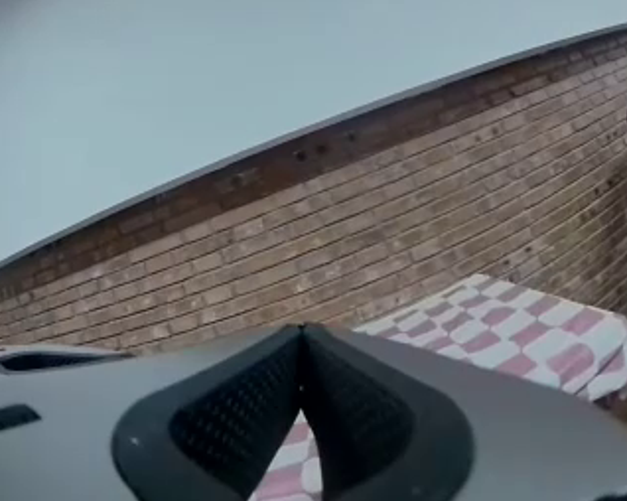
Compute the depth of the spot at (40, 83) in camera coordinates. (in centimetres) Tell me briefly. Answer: The spot at (40, 83) lies at roughly 82.0 cm from the camera.
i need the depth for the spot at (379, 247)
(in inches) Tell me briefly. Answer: The estimated depth of the spot at (379, 247) from the camera is 39.8 in.
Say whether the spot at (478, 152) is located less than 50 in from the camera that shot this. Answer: yes
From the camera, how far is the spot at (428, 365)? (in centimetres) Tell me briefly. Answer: The estimated depth of the spot at (428, 365) from the camera is 8.6 cm.
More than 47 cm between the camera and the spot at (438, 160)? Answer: yes
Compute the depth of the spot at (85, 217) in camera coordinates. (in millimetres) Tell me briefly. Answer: The distance from the camera to the spot at (85, 217) is 892 mm.
